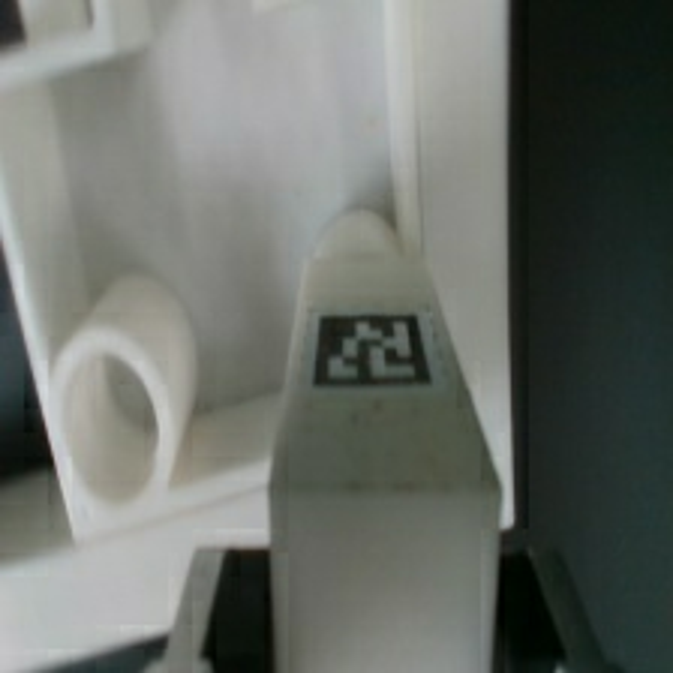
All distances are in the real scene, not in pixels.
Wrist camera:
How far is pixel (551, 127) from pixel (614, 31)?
Approximately 0.9 inches
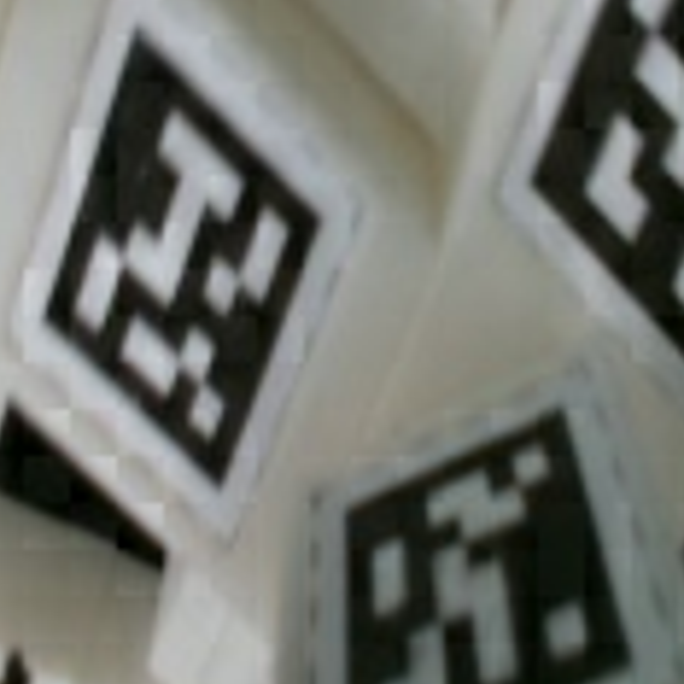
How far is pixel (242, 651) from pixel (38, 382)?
Approximately 1.1 inches
